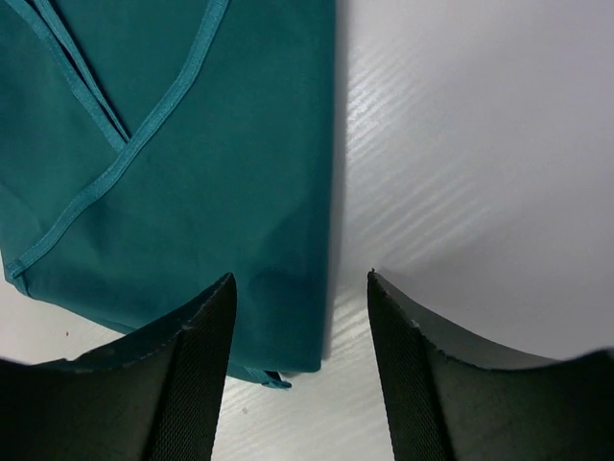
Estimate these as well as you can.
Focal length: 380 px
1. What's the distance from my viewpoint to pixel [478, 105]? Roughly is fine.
12 centimetres
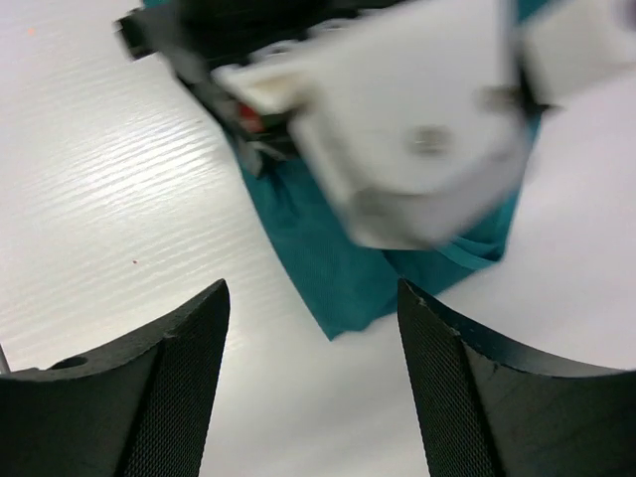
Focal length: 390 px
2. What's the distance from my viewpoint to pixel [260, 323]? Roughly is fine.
24 centimetres
